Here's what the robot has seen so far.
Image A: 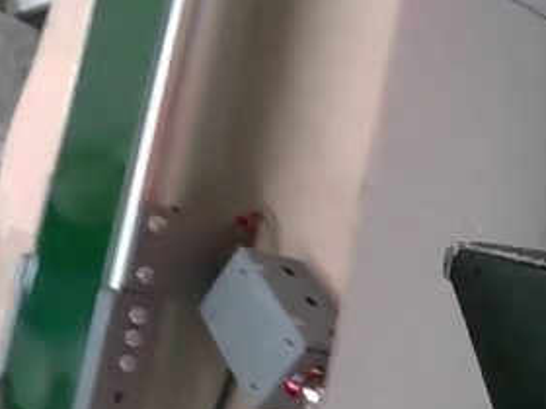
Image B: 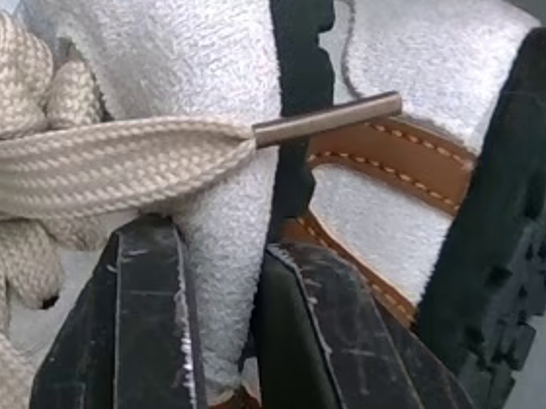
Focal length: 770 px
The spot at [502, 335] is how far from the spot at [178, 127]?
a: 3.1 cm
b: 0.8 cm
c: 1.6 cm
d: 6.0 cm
d: 6.0 cm
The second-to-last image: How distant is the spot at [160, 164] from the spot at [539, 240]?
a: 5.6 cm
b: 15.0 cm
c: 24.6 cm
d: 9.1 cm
b: 15.0 cm
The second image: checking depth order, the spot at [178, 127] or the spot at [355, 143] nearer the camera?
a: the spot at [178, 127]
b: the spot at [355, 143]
a: the spot at [178, 127]
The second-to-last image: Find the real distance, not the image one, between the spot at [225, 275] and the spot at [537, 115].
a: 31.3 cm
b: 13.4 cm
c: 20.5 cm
b: 13.4 cm
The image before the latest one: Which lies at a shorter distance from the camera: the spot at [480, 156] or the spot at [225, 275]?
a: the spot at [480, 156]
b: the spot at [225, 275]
a: the spot at [480, 156]
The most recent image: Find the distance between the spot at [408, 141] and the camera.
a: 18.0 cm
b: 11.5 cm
b: 11.5 cm
